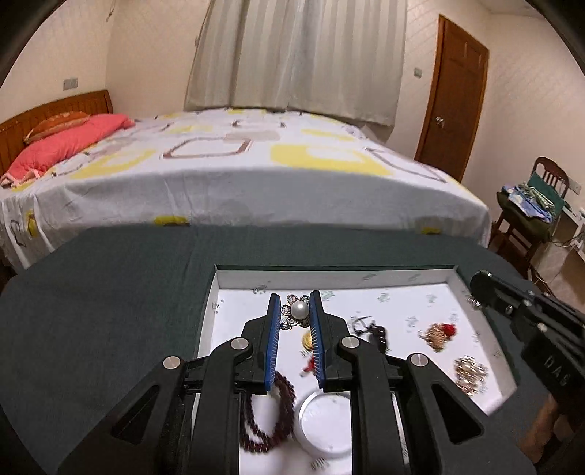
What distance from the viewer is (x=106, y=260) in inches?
10.34

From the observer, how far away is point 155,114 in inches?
53.04

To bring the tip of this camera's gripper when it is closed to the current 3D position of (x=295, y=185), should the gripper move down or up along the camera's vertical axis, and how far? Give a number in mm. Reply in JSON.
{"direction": "up", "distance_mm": 140}

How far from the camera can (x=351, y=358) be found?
69 mm

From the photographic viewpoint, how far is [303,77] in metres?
1.31

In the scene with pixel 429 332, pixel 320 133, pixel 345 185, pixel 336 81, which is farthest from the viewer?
pixel 336 81

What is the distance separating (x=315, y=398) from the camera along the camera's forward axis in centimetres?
15.8

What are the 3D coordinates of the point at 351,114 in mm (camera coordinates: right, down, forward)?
(435, -1014, 1500)

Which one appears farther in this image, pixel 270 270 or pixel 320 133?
pixel 320 133

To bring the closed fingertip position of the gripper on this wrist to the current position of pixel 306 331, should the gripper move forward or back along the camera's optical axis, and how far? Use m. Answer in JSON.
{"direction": "forward", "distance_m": 0.082}

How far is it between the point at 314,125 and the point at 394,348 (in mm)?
1068

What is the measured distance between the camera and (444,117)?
1.54 meters

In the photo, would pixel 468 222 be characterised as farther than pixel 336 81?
No

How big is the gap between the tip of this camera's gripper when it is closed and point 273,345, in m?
0.05

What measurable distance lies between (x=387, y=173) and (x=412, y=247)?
0.551 ft

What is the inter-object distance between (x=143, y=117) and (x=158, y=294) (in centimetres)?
192.7

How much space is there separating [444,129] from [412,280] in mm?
2209

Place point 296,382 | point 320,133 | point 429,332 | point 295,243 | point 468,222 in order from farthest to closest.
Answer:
1. point 320,133
2. point 468,222
3. point 295,243
4. point 429,332
5. point 296,382

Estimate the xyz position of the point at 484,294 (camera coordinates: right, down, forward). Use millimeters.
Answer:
(124, 33, 105)

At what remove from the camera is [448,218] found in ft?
1.51

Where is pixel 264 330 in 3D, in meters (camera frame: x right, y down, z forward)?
(-0.013, 0.036, 0.089)

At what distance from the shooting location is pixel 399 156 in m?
0.69

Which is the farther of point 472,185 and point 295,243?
point 472,185

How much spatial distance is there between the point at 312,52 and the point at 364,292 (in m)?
1.71

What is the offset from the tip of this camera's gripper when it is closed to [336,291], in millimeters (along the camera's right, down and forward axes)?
(49, 20, 129)

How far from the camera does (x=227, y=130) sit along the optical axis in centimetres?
71.6

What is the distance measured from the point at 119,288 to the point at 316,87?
1.71 m
